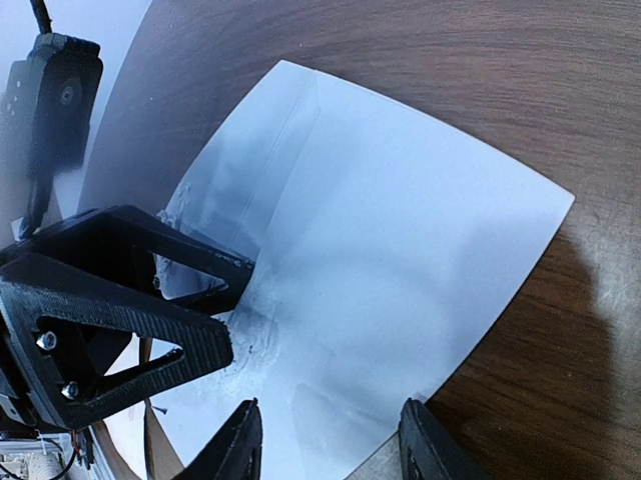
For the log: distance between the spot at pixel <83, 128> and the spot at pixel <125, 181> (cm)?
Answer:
20.1 centimeters
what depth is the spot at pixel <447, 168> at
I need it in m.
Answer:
0.099 meters
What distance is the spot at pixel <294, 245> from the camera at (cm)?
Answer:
13.1 centimeters
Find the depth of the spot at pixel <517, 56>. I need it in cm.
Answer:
8.8 centimeters
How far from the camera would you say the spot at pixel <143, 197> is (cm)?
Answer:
25.2 centimeters
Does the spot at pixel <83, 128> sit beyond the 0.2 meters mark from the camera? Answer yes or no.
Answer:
no
